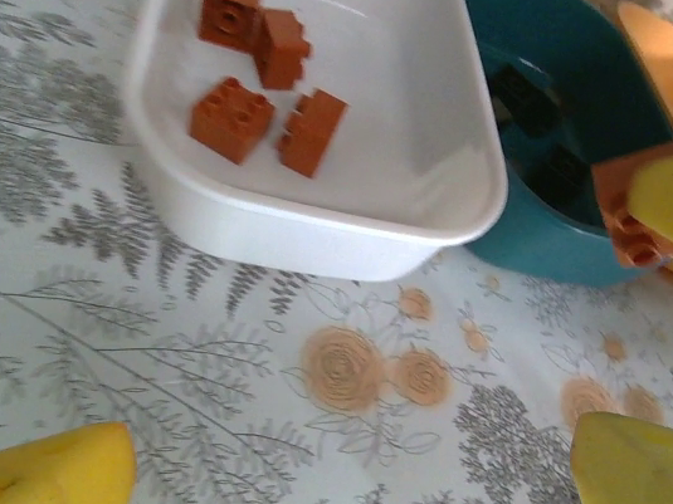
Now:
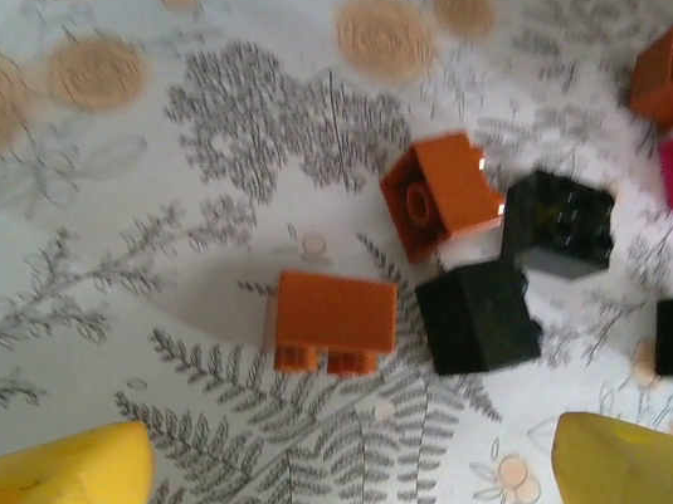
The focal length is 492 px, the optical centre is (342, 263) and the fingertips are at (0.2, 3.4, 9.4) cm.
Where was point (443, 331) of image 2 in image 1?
out of view
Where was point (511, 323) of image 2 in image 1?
out of view
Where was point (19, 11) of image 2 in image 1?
[390, 322]
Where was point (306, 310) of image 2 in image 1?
out of view
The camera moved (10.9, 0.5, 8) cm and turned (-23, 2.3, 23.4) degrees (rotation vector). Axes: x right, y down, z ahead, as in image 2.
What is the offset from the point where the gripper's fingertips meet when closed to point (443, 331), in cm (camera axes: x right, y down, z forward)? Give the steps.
Same point in image 1: out of view, so can't triangulate
Depth by eye ~ 15.3 cm
Right of the camera = (x - centre x) * depth / focal length = (443 - 342) * 15.3 / 492 = 3.1 cm
Down from the camera = (y - centre y) * depth / focal length = (331 - 263) * 15.3 / 492 = 2.1 cm
Offset = (right, down, depth) - fingertips = (3.1, 2.1, 15.3) - (0.2, 3.4, 9.4) = (2.9, -1.3, 5.9) cm
Between the fingers? no
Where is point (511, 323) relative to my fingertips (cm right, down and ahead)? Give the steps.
Same point in image 1: out of view, so can't triangulate
Depth by eye ~ 13.8 cm
Right of the camera = (x - centre x) * depth / focal length = (511 - 342) * 13.8 / 492 = 4.7 cm
Down from the camera = (y - centre y) * depth / focal length = (323 - 263) * 13.8 / 492 = 1.7 cm
Offset = (right, down, depth) - fingertips = (4.7, 1.7, 13.8) - (0.2, 3.4, 9.4) = (4.5, -1.7, 4.4) cm
Between the fingers? no
